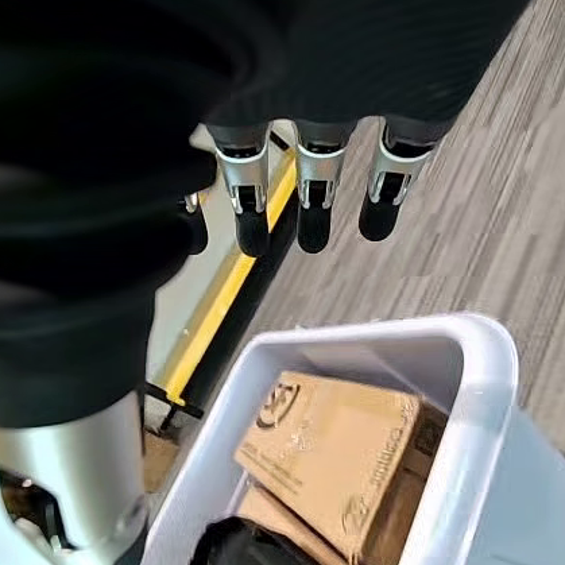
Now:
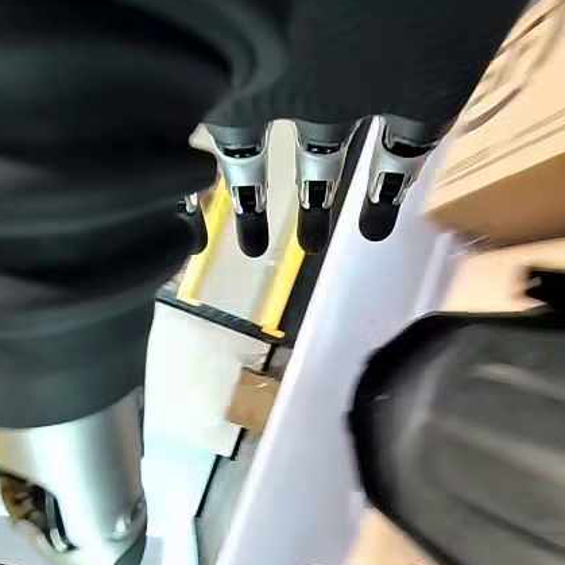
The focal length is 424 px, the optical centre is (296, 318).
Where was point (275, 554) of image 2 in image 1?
out of view
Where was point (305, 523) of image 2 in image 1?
out of view
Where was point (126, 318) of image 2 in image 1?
on the gripper
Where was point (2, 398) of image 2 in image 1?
on the gripper
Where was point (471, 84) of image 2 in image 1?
on the gripper
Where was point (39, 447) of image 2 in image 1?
on the gripper
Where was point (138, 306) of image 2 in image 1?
on the gripper
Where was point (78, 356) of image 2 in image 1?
on the gripper
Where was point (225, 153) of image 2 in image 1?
on the gripper
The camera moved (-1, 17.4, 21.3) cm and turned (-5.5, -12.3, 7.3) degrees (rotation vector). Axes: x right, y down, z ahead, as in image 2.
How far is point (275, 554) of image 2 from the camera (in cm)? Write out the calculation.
Match in image 1: out of view, so can't triangulate
Estimated depth ≈ 28.6 cm
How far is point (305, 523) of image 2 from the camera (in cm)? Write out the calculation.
Match in image 1: out of view, so can't triangulate
Estimated depth ≈ 28.9 cm
